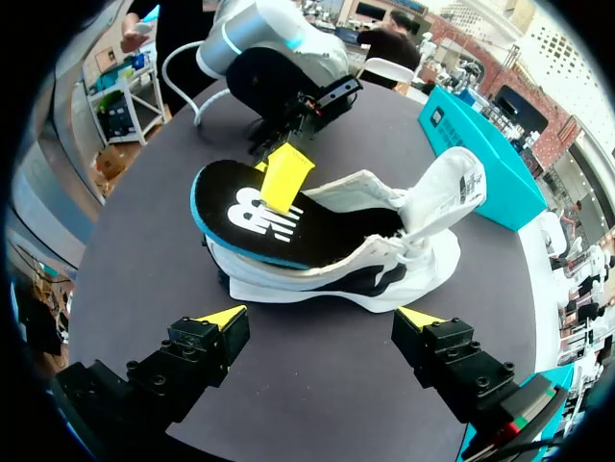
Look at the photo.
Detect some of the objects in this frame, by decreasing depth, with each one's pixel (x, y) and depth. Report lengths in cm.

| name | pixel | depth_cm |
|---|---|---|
| white chair | [413, 93] | 282.5 |
| white chair | [393, 71] | 109.2 |
| white sneaker | [303, 261] | 12.5 |

